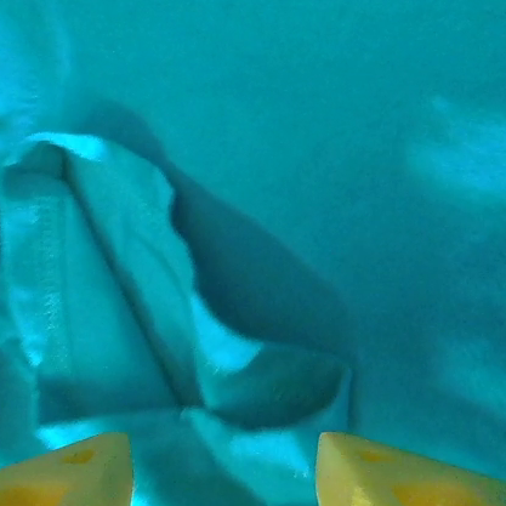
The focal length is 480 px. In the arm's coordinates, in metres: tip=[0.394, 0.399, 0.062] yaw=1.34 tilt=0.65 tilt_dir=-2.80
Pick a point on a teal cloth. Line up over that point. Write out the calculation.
Teal cloth: at (329, 180)
Spot straight below the gripper: (257, 431)
Error right in the image ≈ 0.016 m
Error up in the image ≈ 0.062 m
Image right, in the arm's axes = (cos(yaw), sin(yaw)) = (cos(1.34), sin(1.34)) = (0.229, 0.973)
Image up, in the arm's axes = (-sin(yaw), cos(yaw)) = (-0.973, 0.229)
Move = error right * image right + error up * image up = 0.016 * (0.229, 0.973) + 0.062 * (-0.973, 0.229) = (-0.057, 0.030) m
Target = tip + move = (0.394, 0.399) + (-0.057, 0.030) = (0.337, 0.429) m
Length of the move = sqrt((-0.057)^2 + 0.030^2) = 0.064 m
Lined up already (within 0.02 m)? 0.064 >= 0.02, so no
